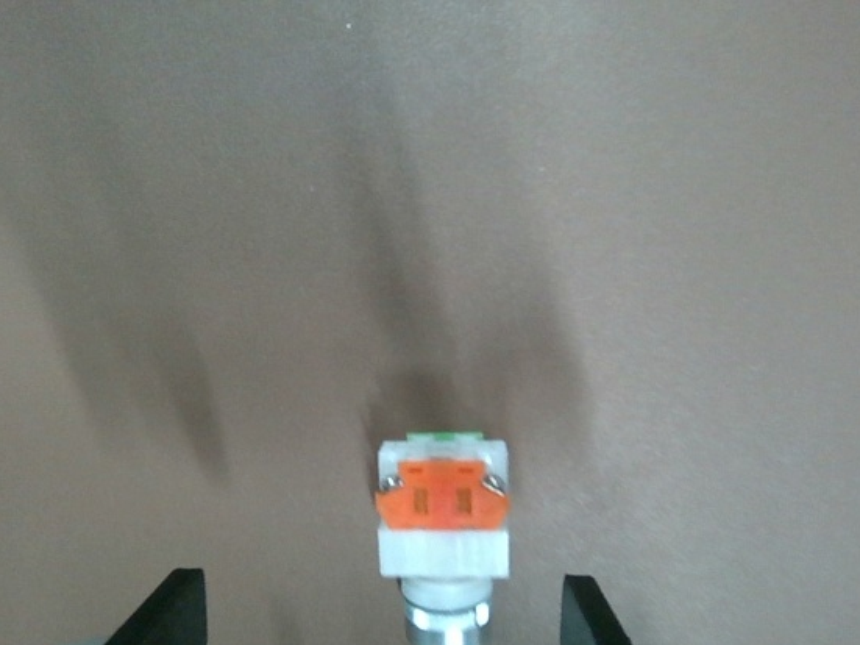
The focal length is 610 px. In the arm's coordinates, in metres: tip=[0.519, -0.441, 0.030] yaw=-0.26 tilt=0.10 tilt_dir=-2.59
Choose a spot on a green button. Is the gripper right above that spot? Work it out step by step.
Green button: at (445, 525)
Where the gripper would land: (390, 588)
Offset right in the picture ~ 0.016 m
Offset up in the picture ~ 0.022 m
Picture right, in the arm's axes = (cos(yaw), sin(yaw)) = (cos(-0.26), sin(-0.26)) = (0.966, -0.257)
Picture up, in the arm's axes = (-sin(yaw), cos(yaw)) = (0.257, 0.966)
Move = offset right * picture right + offset up * picture up = 0.016 * (0.966, -0.257) + 0.022 * (0.257, 0.966) = (0.021, 0.017) m
Target = tip + move = (0.519, -0.441) + (0.021, 0.017) = (0.540, -0.424) m
Distance to move = sqrt(0.021**2 + 0.017**2) = 0.027 m
Lined up (within 0.02 m)? 0.027 >= 0.02, so no
